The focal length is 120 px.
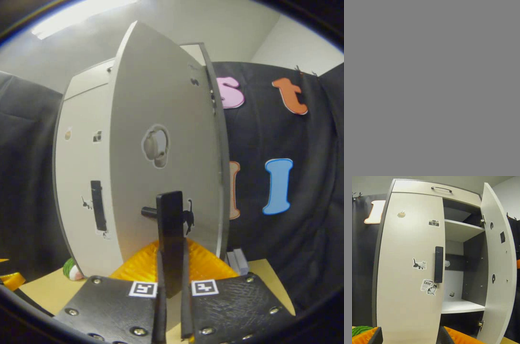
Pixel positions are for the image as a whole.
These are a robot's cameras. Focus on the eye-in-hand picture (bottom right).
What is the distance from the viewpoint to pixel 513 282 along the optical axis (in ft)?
1.20

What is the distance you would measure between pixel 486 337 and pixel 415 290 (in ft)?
1.39

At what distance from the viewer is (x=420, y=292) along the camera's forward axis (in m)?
0.41

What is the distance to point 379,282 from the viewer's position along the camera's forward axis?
371 mm

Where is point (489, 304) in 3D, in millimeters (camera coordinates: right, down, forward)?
(255, 215, 466)

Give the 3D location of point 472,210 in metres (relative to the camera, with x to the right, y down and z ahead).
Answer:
(0.228, -0.338, 0.631)

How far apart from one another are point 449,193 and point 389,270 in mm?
534

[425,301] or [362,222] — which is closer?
[425,301]

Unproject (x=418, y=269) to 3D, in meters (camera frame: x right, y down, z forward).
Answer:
(-0.063, 0.037, 0.419)

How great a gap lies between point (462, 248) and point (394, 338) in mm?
730

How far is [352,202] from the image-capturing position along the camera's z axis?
0.78m

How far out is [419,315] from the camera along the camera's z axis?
1.272 ft

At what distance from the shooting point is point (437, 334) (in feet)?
1.30

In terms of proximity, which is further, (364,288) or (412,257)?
(364,288)

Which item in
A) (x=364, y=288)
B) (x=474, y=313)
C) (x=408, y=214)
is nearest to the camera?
(x=408, y=214)

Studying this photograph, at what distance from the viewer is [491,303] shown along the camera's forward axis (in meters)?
0.46

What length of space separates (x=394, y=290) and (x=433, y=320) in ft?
0.66

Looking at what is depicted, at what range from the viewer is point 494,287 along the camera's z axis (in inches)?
18.17

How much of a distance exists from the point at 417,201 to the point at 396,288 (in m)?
0.44

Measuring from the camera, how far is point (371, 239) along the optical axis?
77.8 cm

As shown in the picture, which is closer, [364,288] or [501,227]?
[501,227]

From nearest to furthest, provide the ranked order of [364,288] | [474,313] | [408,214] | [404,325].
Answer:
[404,325]
[408,214]
[474,313]
[364,288]

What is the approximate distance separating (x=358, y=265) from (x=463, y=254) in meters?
0.75
